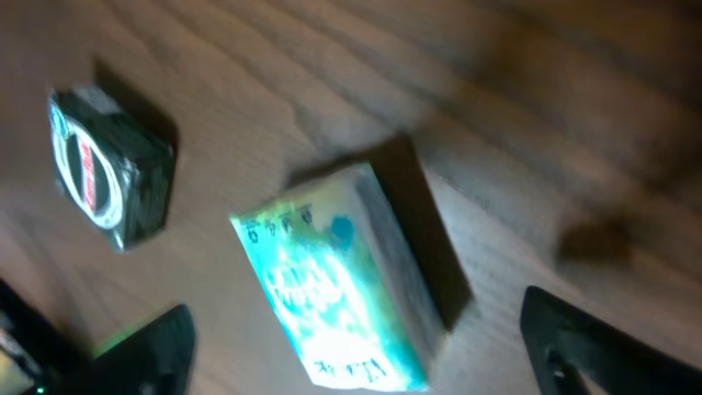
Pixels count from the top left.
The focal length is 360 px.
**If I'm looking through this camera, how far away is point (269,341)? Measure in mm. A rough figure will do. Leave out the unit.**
195

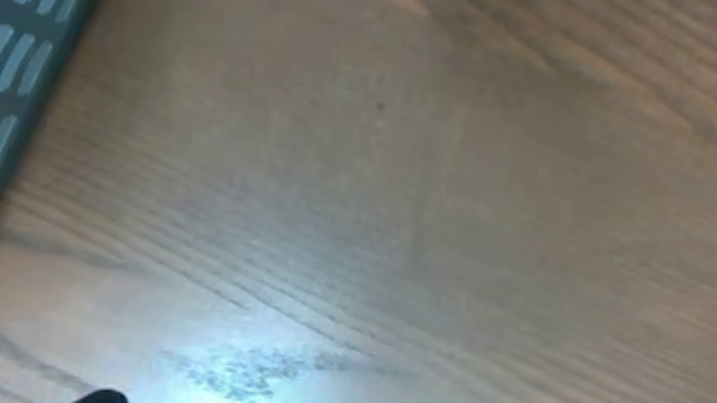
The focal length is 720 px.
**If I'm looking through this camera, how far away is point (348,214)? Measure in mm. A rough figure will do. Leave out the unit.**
394

